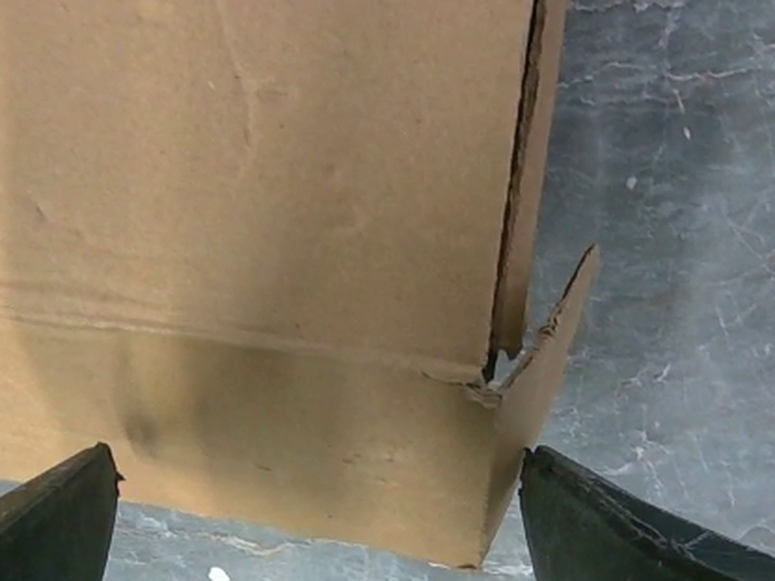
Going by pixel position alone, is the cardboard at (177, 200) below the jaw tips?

no

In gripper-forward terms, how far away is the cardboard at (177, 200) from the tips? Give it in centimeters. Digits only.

2.0

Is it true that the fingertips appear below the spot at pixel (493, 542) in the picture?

no

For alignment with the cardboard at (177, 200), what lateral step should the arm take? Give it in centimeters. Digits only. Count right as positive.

-2.3

